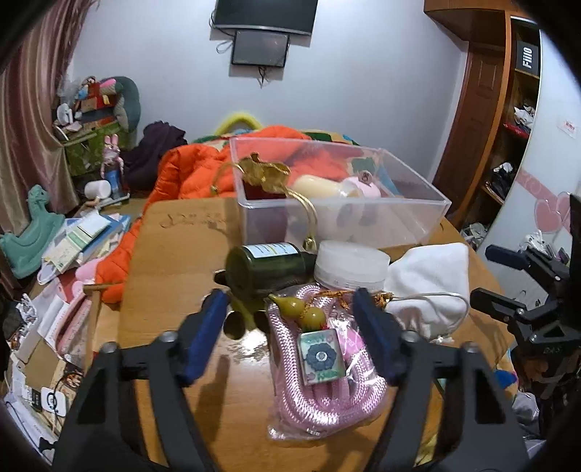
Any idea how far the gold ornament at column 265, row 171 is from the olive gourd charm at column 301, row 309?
The distance is about 11.2 cm.
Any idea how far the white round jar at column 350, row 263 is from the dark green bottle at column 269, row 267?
The distance is about 6.3 cm.
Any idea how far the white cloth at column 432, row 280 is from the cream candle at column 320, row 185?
The distance is about 14.5 cm.
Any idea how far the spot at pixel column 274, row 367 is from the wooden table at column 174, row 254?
The distance is about 14.5 cm.
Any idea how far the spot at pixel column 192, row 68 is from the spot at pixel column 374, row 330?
The distance is about 189.1 cm.
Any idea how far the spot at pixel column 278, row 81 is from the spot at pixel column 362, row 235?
The distance is about 171.1 cm.
